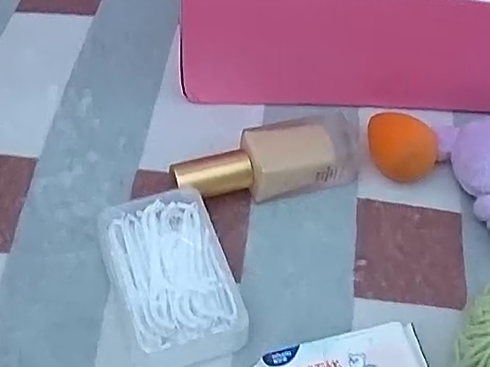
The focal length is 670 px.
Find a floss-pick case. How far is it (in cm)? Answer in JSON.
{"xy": [172, 289], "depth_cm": 32.9}
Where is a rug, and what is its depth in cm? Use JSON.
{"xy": [68, 218], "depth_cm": 38.0}
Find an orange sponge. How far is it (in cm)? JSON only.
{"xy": [402, 146], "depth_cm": 40.1}
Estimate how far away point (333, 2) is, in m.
0.353
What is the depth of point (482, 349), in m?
0.308
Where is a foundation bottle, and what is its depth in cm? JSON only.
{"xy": [273, 162], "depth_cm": 38.1}
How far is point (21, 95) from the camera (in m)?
0.420
